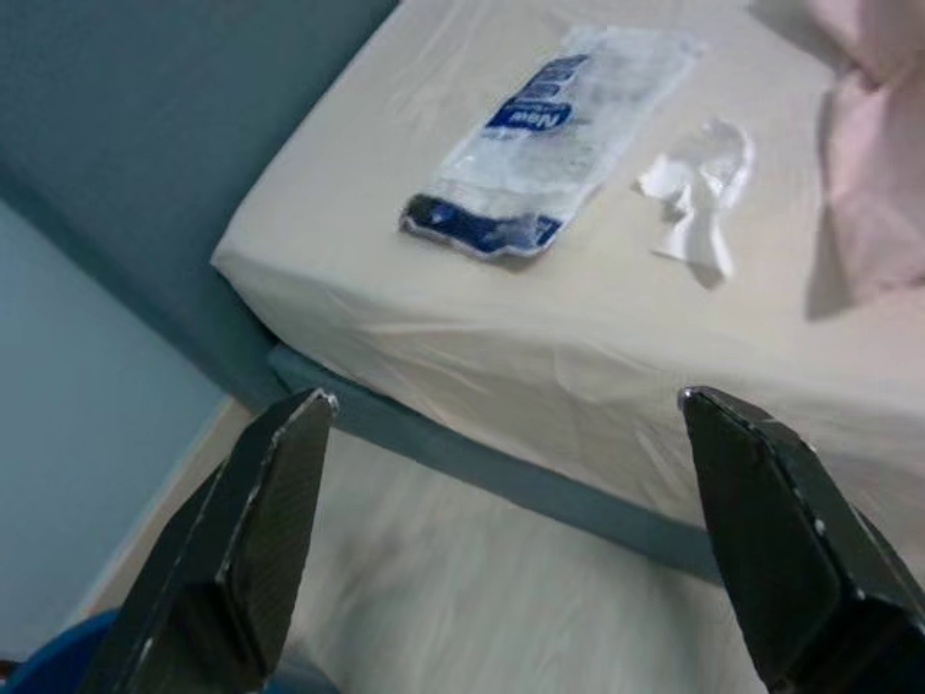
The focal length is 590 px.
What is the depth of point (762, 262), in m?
0.424
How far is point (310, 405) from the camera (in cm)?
9.7
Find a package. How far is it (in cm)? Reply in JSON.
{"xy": [515, 181], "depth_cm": 54.0}
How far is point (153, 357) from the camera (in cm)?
77.1
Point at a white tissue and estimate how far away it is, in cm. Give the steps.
Location: (701, 177)
Opposite edges: (640, 183), (736, 201)
Size in the image = sqrt((736 - 640)**2 + (201 - 183)**2) = 98 px
Actual size ~ 7.6 cm
Distance from the camera = focal length * actual size / size in the image = 590 * 7.6 / 98 = 45.8 cm
